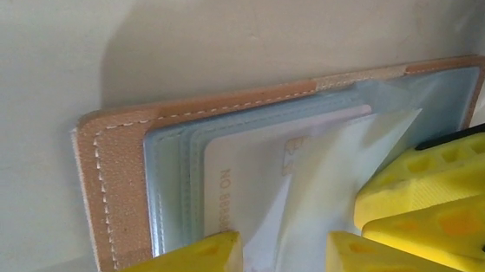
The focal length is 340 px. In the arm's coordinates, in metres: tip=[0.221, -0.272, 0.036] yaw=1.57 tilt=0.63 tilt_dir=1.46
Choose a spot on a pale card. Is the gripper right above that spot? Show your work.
Pale card: pixel (247, 178)
Going straight down, the gripper lands at: (264, 226)
Offset right in the image ≈ -0.003 m
Offset up in the image ≈ 0.019 m
Image right, in the arm's axes = (cos(yaw), sin(yaw)) = (cos(1.57), sin(1.57)) = (0.001, 1.000)
Image up, in the arm's axes = (-sin(yaw), cos(yaw)) = (-1.000, 0.001)
Move = offset right × image right + offset up × image up = -0.003 × (0.001, 1.000) + 0.019 × (-1.000, 0.001) = (-0.019, -0.003) m
Goal = tip + move = (0.221, -0.272) + (-0.019, -0.003) = (0.202, -0.275) m
Length of the move = √((-0.019)² + (-0.003)²) = 0.019 m
Lined up (within 0.02 m)? 0.019 < 0.02, so yes
